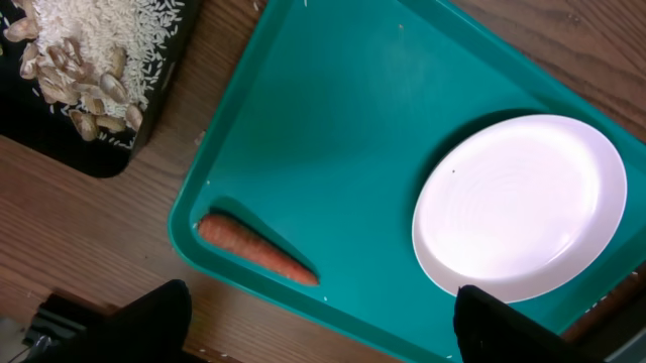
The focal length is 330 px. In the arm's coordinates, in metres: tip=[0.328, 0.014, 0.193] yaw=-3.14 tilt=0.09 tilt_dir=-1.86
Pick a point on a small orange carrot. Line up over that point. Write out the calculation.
Small orange carrot: pixel (225, 233)
Where the gripper would land: (317, 138)
Error right in the image: about -0.079 m
Error up in the image: about -0.078 m
Image right, in the arm's axes = (cos(yaw), sin(yaw)) = (cos(-3.14), sin(-3.14)) = (-1.000, -0.002)
Image up, in the arm's axes = (-sin(yaw), cos(yaw)) = (0.002, -1.000)
Move = error right * image right + error up * image up = -0.079 * (-1.000, -0.002) + (-0.078) * (0.002, -1.000) = (0.079, 0.078) m
New position = tip + move = (0.328, 0.014) + (0.079, 0.078) = (0.407, 0.092) m
Distance to move = sqrt(0.079^2 + 0.078^2) = 0.111 m
Lined up already (within 0.02 m)? 0.111 >= 0.02, so no
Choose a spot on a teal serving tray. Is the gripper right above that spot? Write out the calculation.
Teal serving tray: pixel (373, 79)
Where the gripper would land: (317, 138)
Error right in the image: about 0.045 m
Error up in the image: about 0.049 m
Image right, in the arm's axes = (cos(yaw), sin(yaw)) = (cos(-3.14), sin(-3.14)) = (-1.000, -0.002)
Image up, in the arm's axes = (-sin(yaw), cos(yaw)) = (0.002, -1.000)
Move = error right * image right + error up * image up = 0.045 * (-1.000, -0.002) + 0.049 * (0.002, -1.000) = (-0.045, -0.049) m
New position = tip + move = (0.328, 0.014) + (-0.045, -0.049) = (0.283, -0.035) m
Distance to move = sqrt((-0.045)^2 + (-0.049)^2) = 0.067 m
Lined up (within 0.02 m)? 0.067 >= 0.02, so no
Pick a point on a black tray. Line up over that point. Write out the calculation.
Black tray: pixel (43, 130)
Where the gripper would land: (317, 138)
Error right in the image: about -0.221 m
Error up in the image: about 0.008 m
Image right, in the arm's axes = (cos(yaw), sin(yaw)) = (cos(-3.14), sin(-3.14)) = (-1.000, -0.002)
Image up, in the arm's axes = (-sin(yaw), cos(yaw)) = (0.002, -1.000)
Move = error right * image right + error up * image up = -0.221 * (-1.000, -0.002) + 0.008 * (0.002, -1.000) = (0.221, -0.008) m
New position = tip + move = (0.328, 0.014) + (0.221, -0.008) = (0.549, 0.006) m
Distance to move = sqrt(0.221^2 + (-0.008)^2) = 0.221 m
Lined up already (within 0.02 m)? 0.221 >= 0.02, so no
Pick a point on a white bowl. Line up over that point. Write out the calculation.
White bowl: pixel (519, 210)
Where the gripper would land: (317, 138)
Error right in the image: about 0.190 m
Error up in the image: about -0.067 m
Image right, in the arm's axes = (cos(yaw), sin(yaw)) = (cos(-3.14), sin(-3.14)) = (-1.000, -0.002)
Image up, in the arm's axes = (-sin(yaw), cos(yaw)) = (0.002, -1.000)
Move = error right * image right + error up * image up = 0.190 * (-1.000, -0.002) + (-0.067) * (0.002, -1.000) = (-0.190, 0.067) m
New position = tip + move = (0.328, 0.014) + (-0.190, 0.067) = (0.138, 0.081) m
Distance to move = sqrt((-0.190)^2 + 0.067^2) = 0.201 m
Lined up already (within 0.02 m)? 0.201 >= 0.02, so no
